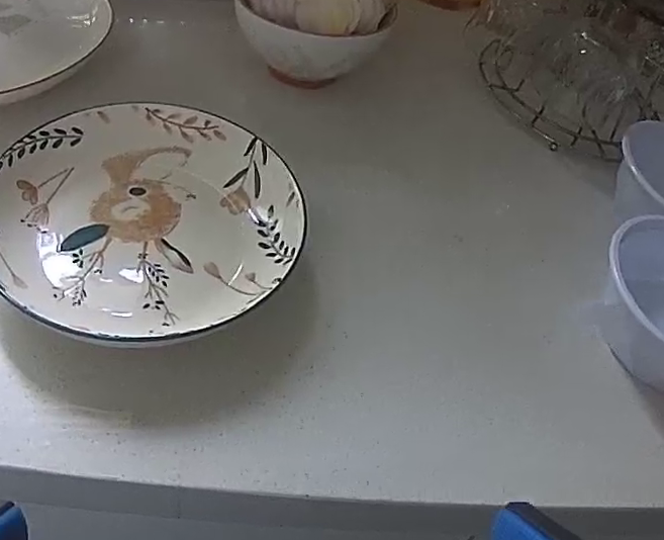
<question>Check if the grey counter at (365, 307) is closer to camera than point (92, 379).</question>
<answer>nope</answer>
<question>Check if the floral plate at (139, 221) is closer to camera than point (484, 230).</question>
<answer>yep</answer>
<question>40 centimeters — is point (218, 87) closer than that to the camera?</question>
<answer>nope</answer>
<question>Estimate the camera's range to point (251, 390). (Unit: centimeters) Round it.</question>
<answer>37</answer>
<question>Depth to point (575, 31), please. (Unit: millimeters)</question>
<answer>510</answer>
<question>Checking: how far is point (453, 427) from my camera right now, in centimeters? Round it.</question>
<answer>38</answer>
